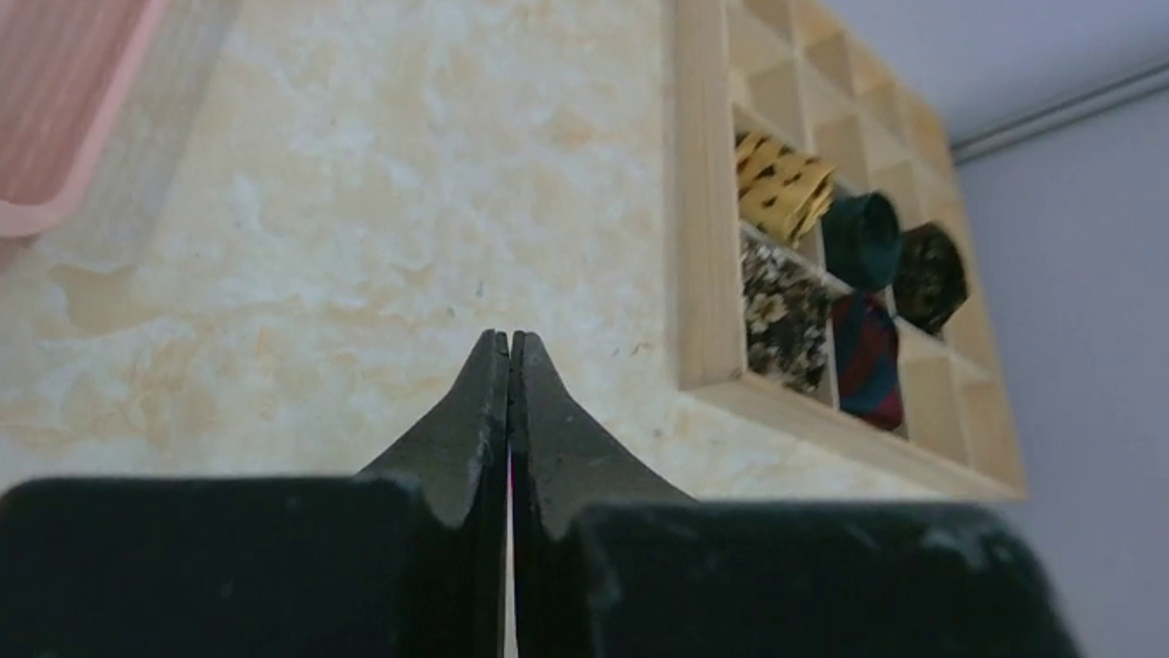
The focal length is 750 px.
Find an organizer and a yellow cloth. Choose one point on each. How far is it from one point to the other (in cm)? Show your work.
Organizer: at (781, 77), depth ~ 67.6 cm
Yellow cloth: at (787, 194), depth ~ 53.6 cm
Offset in the image plane ~ 12.5 cm
Depth offset = 67.6 - 53.6 = 14.0 cm
Total distance = sqrt(offset in the image plane**2 + depth offset**2) = sqrt(12.5**2 + 14.0**2) = 18.8 cm
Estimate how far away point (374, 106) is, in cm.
40.5
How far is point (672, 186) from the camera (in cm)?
56.6
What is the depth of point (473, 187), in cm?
43.3
